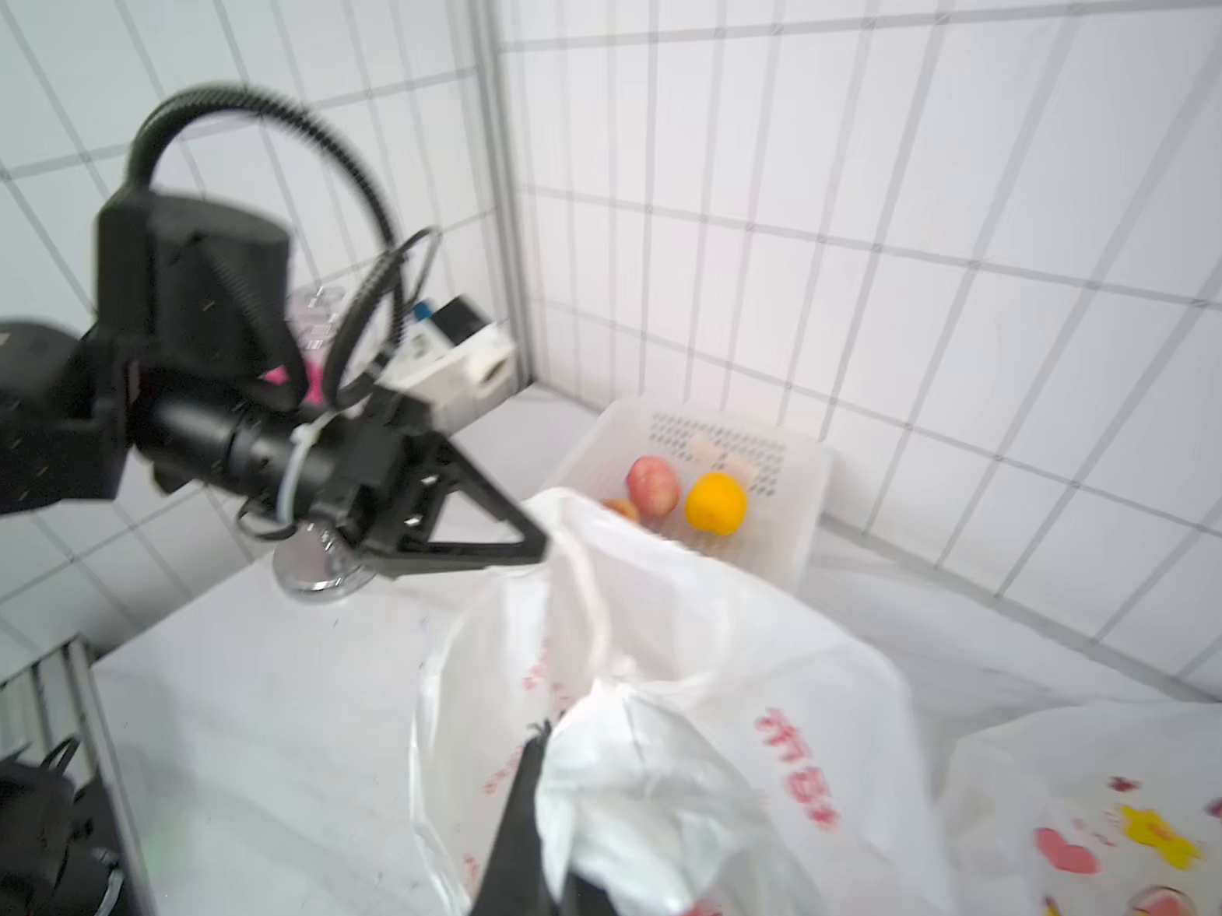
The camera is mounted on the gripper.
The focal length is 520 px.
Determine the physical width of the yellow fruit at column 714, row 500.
Side to side, the width of the yellow fruit at column 714, row 500 is about 66 millimeters.
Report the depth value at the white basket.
Relative to the camera, the white basket sits at a depth of 661 millimeters.
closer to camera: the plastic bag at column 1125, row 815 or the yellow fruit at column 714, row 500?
The plastic bag at column 1125, row 815 and the yellow fruit at column 714, row 500 differ in depth, and the closer of them is the plastic bag.
